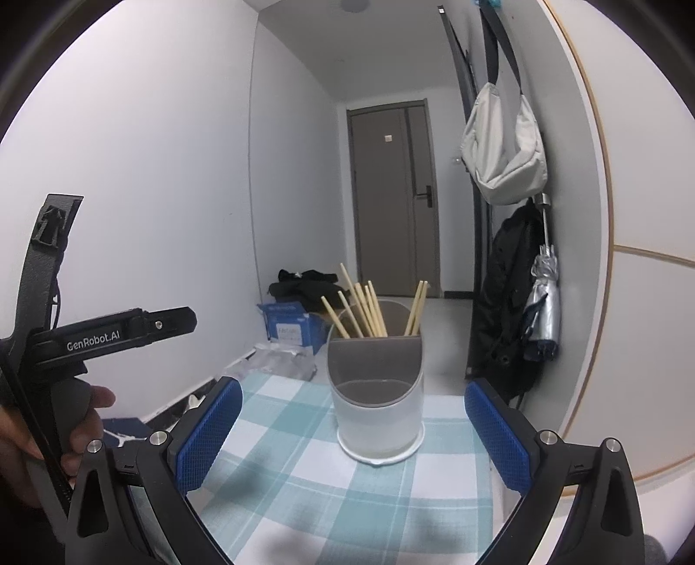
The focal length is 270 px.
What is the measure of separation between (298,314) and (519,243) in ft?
3.902

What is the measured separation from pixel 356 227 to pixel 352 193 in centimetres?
35.1

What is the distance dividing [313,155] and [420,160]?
1006mm

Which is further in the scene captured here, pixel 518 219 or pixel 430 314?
pixel 430 314

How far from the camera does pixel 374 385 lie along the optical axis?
0.280 metres

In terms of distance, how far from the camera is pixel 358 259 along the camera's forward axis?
2.791 m

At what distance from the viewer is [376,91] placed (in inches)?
84.58

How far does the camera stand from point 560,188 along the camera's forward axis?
36.7 cm

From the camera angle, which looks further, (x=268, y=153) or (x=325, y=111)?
(x=325, y=111)

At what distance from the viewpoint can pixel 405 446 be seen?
287mm

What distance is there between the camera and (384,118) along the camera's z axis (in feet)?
7.310

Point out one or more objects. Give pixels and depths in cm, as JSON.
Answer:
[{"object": "grey inner divider", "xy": [376, 404], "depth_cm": 25.5}]

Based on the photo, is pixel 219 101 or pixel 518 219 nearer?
pixel 518 219

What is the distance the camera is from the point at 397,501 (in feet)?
0.745

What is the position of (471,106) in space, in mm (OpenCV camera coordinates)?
(471, -798, 803)

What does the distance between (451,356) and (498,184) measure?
1125 mm

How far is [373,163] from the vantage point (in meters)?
2.426

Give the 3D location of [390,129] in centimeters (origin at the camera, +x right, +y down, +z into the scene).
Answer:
(34.4, -170.2, 224.7)
